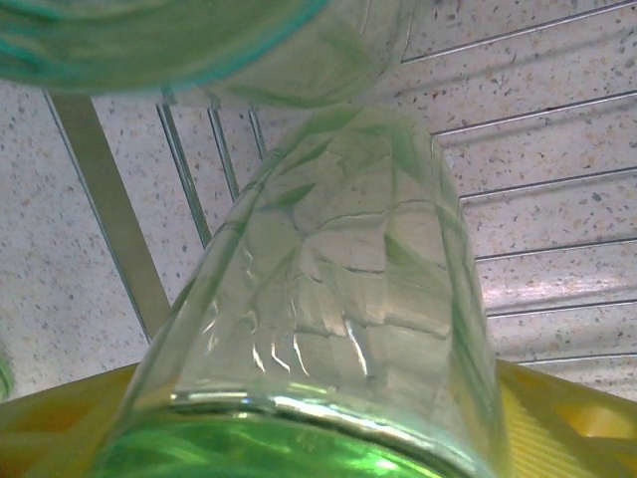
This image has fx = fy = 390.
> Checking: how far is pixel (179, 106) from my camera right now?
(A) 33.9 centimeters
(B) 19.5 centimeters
B
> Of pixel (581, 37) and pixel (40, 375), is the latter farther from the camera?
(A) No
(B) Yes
B
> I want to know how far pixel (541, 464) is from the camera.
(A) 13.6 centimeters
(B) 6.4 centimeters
B
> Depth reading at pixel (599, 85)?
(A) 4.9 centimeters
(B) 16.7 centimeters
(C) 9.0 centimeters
B
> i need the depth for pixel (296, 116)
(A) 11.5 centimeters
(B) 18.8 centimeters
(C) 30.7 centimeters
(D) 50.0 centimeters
B
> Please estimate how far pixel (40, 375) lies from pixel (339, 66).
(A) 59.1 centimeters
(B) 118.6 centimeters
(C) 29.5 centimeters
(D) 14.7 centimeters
C
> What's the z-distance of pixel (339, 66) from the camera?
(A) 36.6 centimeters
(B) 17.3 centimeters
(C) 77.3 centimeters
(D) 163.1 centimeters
B
